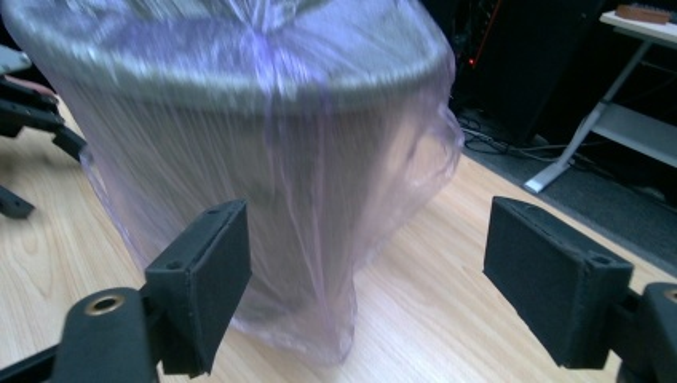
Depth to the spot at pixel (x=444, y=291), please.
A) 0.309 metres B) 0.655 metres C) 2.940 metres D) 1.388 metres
A
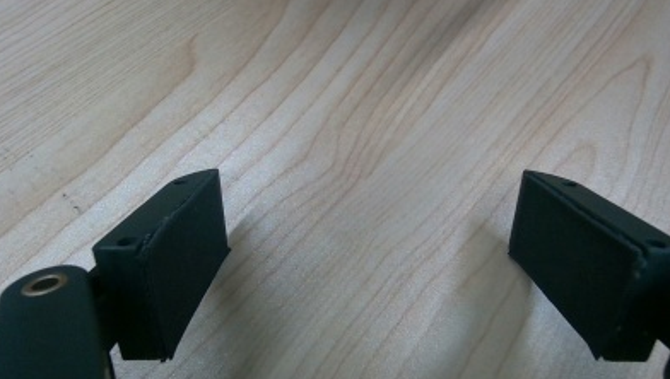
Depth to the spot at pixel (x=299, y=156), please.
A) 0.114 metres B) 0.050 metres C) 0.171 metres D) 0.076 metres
A
